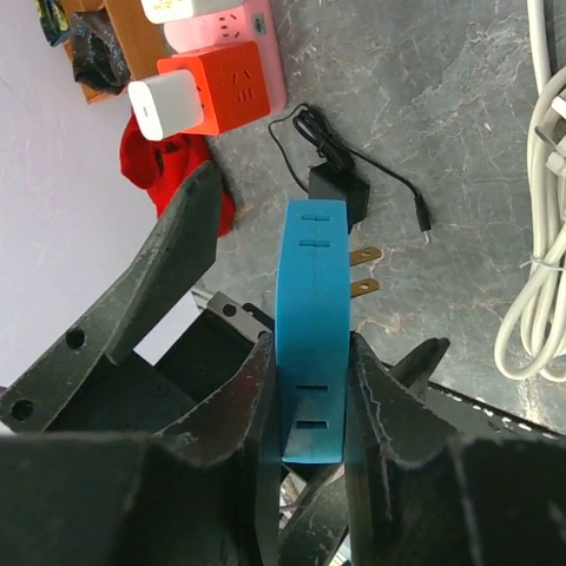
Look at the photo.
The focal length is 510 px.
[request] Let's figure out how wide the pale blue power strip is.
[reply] 1.6 centimetres
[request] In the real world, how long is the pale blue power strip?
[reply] 6.8 centimetres
